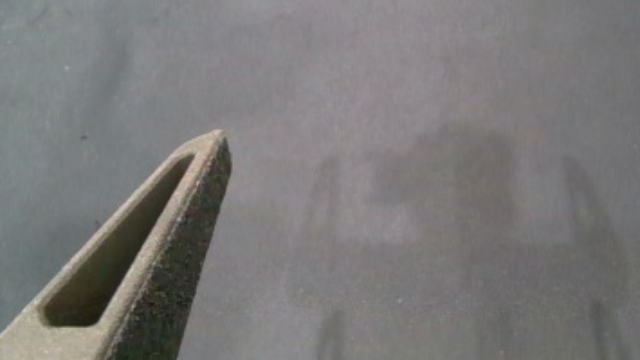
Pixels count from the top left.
### Give the 3D distance separating point (246, 108) and point (604, 357).
18.6 centimeters

### Is point (265, 258) more distant from the camera than 49 centimeters? True or false?
False

### Quick check: how far is point (265, 258) from point (603, 287)?
13.6 centimeters

### What's the camera depth reading for point (283, 265)?
24.5 centimeters

### So how far is point (556, 15) from point (283, 265)?
17.2 centimeters

### How far from the camera would you say point (556, 15) is?
26.7 centimeters

